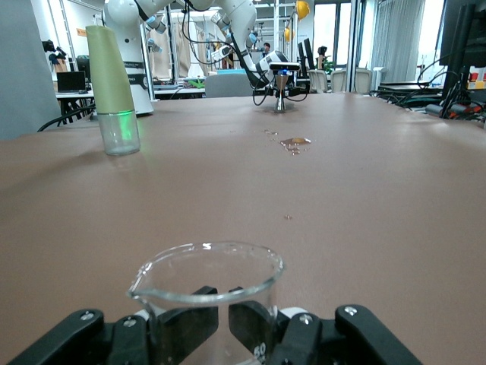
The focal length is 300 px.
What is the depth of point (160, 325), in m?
0.102
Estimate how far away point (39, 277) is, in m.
0.242
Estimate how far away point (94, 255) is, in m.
0.267
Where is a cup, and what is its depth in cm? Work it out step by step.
Position in the image: (226, 326)
Endpoints: (140, 303), (274, 303)
Apparent size = 274 - 140 = 134 px
True size ≈ 4.9 cm
Distance = focal length · true size / apparent size = 300 · 4.9 / 134 = 11.0 cm
